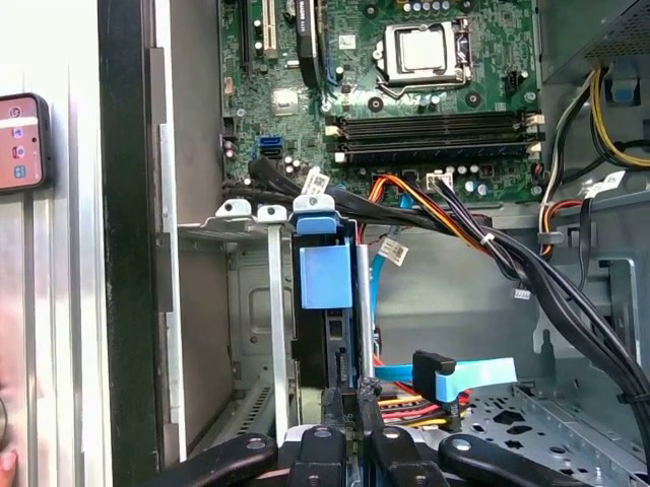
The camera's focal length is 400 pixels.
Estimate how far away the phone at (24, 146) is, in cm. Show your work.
True size ≈ 7.8 cm
Opposite edges: (24, 93), (24, 188)
Size in pixels = 188 − 93 = 95 px
Depth = focal length × true size ÷ size in pixels = 400 × 7.8 ÷ 95 = 32.8 cm
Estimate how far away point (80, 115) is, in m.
0.340
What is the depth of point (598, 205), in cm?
23.7
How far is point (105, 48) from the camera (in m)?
0.158
